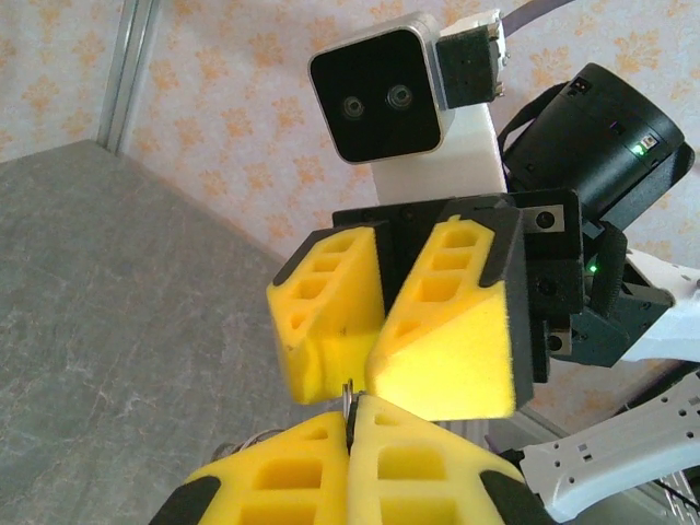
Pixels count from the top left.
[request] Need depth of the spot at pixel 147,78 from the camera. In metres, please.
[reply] It's roughly 0.710 m from the lens.
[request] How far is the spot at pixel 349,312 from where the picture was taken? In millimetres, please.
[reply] Its depth is about 128 mm.
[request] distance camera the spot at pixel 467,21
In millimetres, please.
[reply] 142 mm or so.
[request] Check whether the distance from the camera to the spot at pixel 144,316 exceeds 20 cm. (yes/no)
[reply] Yes.
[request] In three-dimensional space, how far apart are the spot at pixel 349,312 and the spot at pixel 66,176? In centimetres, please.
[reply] Roughly 68.5 cm in a straight line.
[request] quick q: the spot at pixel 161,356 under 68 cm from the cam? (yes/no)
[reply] Yes.
